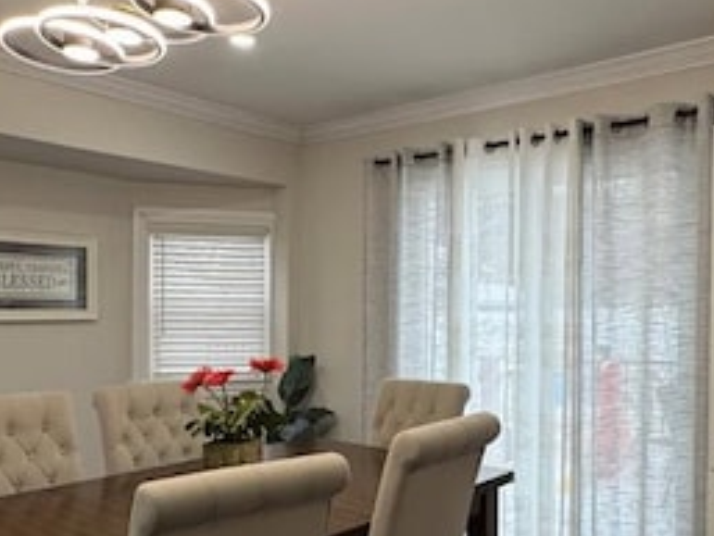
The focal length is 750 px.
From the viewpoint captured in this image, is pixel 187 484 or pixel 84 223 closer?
pixel 187 484

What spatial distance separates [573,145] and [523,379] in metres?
1.16

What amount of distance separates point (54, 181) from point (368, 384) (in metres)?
2.08

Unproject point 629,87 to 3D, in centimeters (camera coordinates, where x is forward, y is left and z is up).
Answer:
(350, -129, 83)

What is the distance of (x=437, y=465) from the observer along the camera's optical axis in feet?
6.82

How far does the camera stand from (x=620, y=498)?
3.30 meters

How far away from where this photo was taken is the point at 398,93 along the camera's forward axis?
410 centimetres

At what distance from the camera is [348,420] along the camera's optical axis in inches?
179

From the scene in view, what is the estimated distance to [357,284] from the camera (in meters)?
4.54

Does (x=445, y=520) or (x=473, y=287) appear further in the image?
(x=473, y=287)

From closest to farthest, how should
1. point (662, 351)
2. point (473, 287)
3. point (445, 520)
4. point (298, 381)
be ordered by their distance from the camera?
point (445, 520), point (662, 351), point (473, 287), point (298, 381)

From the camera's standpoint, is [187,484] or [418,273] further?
[418,273]

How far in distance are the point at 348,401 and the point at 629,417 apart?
1.79 metres

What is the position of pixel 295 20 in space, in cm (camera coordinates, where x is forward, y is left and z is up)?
(314, 24, 99)

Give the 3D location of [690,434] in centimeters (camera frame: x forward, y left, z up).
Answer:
(310, -145, -73)

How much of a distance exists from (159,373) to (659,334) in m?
2.92

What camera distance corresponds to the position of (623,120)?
342 centimetres

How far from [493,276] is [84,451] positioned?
2.49m

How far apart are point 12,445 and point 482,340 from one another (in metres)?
2.25

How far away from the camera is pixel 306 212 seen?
4850 mm

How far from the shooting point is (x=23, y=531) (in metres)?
2.13

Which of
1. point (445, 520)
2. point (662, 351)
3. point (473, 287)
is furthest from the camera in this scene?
point (473, 287)

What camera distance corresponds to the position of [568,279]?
3512 mm
